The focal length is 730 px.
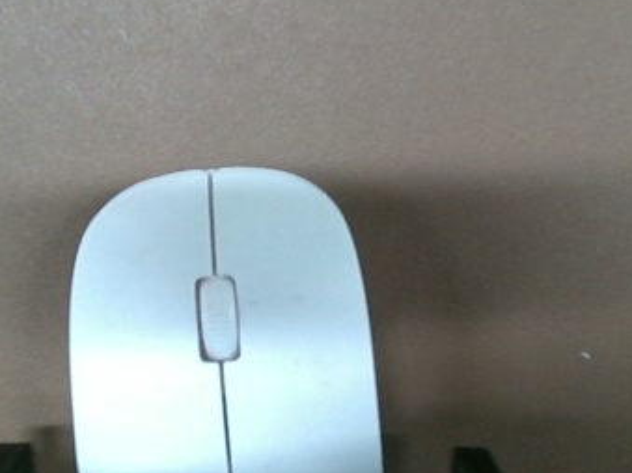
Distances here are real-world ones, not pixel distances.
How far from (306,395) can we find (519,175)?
2.54 inches

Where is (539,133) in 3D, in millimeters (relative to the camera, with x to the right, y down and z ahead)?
(48, -22, 154)

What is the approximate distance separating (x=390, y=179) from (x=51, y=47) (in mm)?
75

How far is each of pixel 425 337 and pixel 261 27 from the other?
76mm

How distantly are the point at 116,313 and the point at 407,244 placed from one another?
6.2cm

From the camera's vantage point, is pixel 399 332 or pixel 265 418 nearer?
pixel 265 418

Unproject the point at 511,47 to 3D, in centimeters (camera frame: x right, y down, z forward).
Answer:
(4.1, -4.0, 15.0)

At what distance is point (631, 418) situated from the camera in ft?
0.554

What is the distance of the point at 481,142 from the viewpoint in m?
0.154

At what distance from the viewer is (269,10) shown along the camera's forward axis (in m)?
0.145

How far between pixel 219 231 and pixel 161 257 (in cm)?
1.2

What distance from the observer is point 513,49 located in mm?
151

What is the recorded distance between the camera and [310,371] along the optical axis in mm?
141

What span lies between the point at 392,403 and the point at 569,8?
0.306ft

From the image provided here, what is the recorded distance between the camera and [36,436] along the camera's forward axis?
159 mm

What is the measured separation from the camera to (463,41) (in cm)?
14.9

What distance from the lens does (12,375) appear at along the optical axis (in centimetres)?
15.5

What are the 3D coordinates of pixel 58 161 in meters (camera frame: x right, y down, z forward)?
(-0.053, -0.016, 0.147)

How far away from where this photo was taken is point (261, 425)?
141 millimetres
